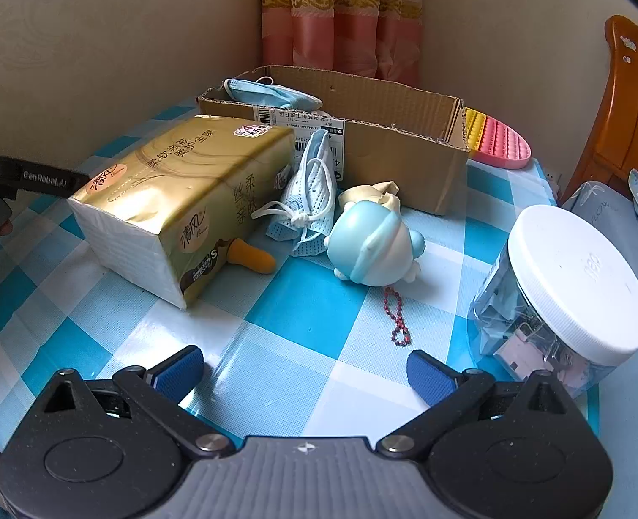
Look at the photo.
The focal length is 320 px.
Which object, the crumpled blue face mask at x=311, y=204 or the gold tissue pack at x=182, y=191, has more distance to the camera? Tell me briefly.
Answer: The crumpled blue face mask, by depth.
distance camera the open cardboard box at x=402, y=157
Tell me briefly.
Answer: Its depth is about 21.4 centimetres.
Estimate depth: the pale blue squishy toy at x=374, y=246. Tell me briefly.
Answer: I'd estimate 15.6 centimetres.
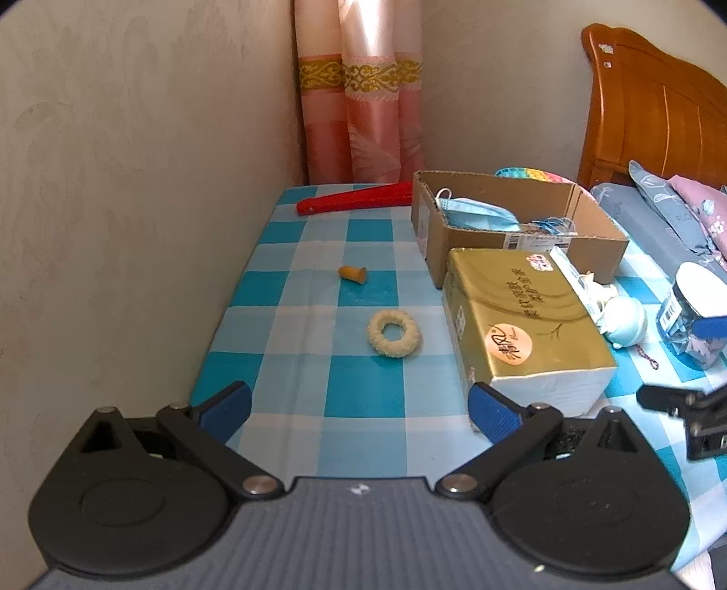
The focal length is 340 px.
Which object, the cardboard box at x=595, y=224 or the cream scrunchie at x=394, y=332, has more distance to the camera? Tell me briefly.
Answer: The cardboard box, by depth.
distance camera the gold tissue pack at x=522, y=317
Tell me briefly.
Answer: Its depth is about 19.5 centimetres.
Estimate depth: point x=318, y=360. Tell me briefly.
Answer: I'd estimate 25.5 centimetres.
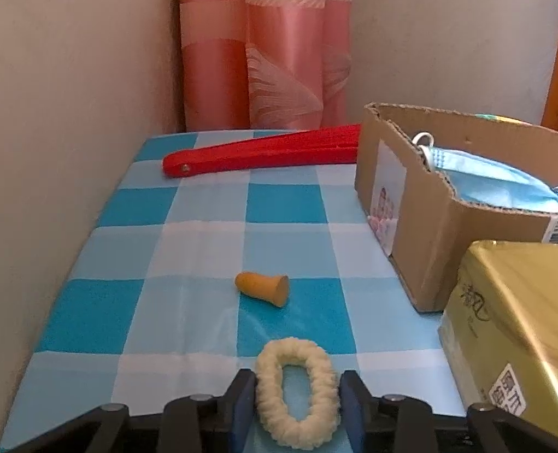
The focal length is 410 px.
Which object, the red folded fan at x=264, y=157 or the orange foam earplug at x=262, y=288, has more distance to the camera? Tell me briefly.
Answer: The red folded fan, by depth.
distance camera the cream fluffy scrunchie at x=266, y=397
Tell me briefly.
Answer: Its depth is about 13.5 centimetres.
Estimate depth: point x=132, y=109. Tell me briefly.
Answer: I'd estimate 35.0 centimetres.
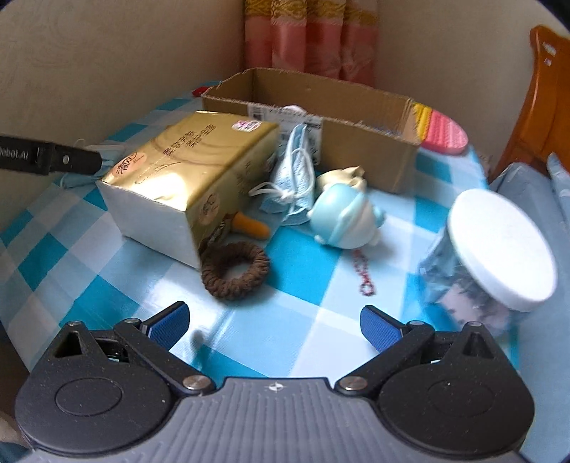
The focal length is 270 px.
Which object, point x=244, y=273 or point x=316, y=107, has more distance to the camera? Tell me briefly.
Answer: Point x=316, y=107, by depth.
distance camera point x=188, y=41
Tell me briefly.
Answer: Its depth is about 38.2 centimetres.
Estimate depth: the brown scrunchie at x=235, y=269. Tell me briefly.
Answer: I'd estimate 18.2 centimetres.
